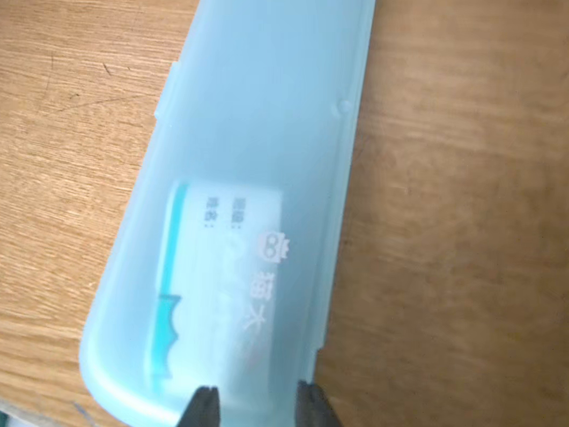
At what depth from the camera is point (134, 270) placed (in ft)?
0.387

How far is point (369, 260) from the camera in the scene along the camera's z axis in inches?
5.10

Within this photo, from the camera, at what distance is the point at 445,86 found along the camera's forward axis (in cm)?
14.8

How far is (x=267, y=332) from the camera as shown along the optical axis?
10.9 centimetres

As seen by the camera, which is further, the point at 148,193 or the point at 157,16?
the point at 157,16

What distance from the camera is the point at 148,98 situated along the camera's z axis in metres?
0.164

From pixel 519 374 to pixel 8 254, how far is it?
0.191m

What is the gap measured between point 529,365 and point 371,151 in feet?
0.265

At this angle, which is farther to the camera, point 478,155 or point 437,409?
point 478,155

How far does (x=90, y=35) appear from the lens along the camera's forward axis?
18.1cm

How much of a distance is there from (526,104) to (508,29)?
0.034 metres

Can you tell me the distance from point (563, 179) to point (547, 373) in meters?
0.061

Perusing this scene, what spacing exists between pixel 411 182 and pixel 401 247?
0.078 ft

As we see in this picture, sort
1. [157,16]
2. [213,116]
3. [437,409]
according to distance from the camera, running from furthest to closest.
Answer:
[157,16], [213,116], [437,409]

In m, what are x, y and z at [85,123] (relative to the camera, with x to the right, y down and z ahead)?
(-0.095, -0.040, 0.163)

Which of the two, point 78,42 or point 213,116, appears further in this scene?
point 78,42

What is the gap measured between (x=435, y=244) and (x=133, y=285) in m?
0.103

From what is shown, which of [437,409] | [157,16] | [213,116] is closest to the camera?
[437,409]

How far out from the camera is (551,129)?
13.8cm

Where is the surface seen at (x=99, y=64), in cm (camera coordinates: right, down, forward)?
(-9.4, -7.1, 17.4)

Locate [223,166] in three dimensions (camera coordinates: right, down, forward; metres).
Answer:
(-0.022, -0.016, 0.127)

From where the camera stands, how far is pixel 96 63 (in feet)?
0.571

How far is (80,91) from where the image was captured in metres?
0.169
